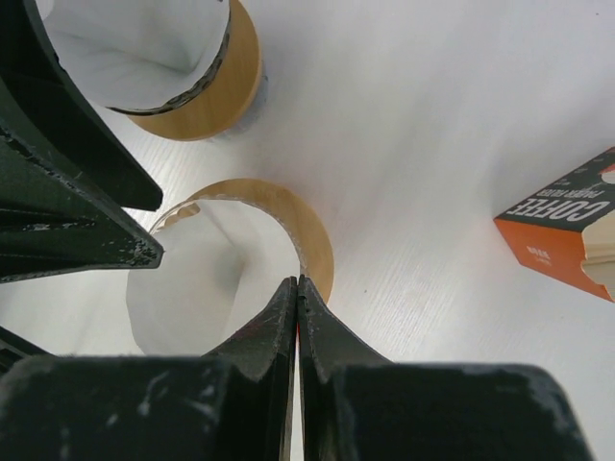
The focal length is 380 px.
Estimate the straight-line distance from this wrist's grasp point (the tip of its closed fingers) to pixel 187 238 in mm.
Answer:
91

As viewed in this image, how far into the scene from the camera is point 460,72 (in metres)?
0.363

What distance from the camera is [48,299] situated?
0.414 m

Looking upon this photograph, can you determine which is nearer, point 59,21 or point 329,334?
point 329,334

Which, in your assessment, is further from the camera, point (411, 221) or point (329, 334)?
point (411, 221)

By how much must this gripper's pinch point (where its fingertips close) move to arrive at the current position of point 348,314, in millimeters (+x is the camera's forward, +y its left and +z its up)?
(239, -46, -63)

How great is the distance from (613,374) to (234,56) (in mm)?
459

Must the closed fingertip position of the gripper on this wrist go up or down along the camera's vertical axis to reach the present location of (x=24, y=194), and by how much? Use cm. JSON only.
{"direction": "up", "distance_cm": 3.4}

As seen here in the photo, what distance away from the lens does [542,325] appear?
374mm

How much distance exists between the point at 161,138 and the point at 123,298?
17.7 cm

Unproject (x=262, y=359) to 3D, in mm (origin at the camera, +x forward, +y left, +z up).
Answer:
(72, 9, -24)

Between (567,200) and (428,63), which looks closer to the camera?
(567,200)

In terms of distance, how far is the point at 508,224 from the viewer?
0.341 meters

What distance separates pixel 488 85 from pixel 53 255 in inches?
15.01

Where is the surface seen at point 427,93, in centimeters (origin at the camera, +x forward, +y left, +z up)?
(36.7, -11.7, 13.7)

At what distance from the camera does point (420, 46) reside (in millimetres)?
364

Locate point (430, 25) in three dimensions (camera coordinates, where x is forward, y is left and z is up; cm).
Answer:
(36.2, -12.0, 20.2)

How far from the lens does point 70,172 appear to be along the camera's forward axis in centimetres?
13.5

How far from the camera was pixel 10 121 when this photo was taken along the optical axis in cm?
11.3

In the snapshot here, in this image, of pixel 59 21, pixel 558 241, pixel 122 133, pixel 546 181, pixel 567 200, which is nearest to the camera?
pixel 59 21

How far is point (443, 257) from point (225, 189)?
0.772 feet

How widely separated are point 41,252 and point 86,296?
0.301 meters

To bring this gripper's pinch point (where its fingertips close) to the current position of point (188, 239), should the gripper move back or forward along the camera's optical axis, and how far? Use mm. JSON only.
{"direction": "forward", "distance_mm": 63}

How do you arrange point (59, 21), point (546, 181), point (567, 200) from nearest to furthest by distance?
1. point (59, 21)
2. point (567, 200)
3. point (546, 181)

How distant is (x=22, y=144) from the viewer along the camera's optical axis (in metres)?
0.117

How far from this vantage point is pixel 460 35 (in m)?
0.361

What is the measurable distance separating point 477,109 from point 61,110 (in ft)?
1.133
